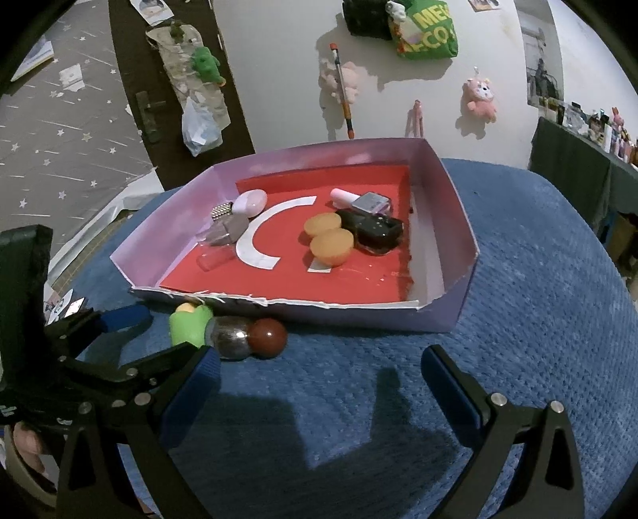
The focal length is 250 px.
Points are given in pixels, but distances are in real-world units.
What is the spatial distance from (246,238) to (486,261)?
25.6 cm

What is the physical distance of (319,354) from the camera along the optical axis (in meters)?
0.16

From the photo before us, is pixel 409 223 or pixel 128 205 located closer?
pixel 409 223

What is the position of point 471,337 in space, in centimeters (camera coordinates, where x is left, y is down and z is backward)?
(-10.2, 4.0, -13.8)

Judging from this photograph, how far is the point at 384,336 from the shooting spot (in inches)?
6.11

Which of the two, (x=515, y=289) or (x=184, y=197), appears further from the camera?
(x=184, y=197)

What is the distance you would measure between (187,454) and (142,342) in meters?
0.13

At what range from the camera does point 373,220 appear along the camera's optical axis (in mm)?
214

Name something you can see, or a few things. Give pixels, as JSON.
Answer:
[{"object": "blue textured cloth", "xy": [538, 319]}]

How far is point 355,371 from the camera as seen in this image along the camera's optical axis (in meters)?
0.14

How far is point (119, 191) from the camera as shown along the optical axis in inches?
24.19

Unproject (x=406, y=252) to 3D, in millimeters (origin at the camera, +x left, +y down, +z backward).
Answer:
(-76, -21, -203)

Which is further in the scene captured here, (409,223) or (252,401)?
(409,223)

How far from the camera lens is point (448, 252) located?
0.519 ft

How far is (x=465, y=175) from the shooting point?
30.2 cm

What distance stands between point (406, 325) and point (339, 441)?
8.1 centimetres

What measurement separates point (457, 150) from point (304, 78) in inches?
38.27

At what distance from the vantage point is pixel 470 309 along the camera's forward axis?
15.3cm
